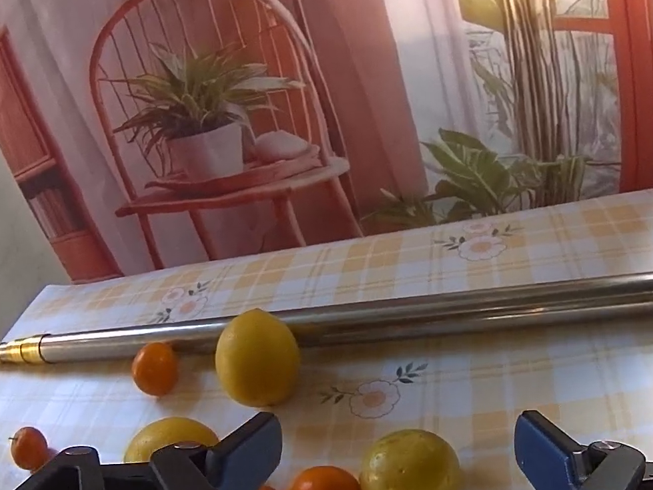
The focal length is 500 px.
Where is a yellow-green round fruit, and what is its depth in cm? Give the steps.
Pixel: (410, 472)
Edges: (362, 466), (458, 486)
Apparent span = √((458 - 362)² + (486 - 466)²) = 98 px
Real span ≈ 4.5 cm
Depth = focal length × real span / apparent span = 500 × 4.5 / 98 = 23.0 cm
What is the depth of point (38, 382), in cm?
39.6
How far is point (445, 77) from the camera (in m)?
0.60
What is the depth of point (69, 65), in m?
0.63
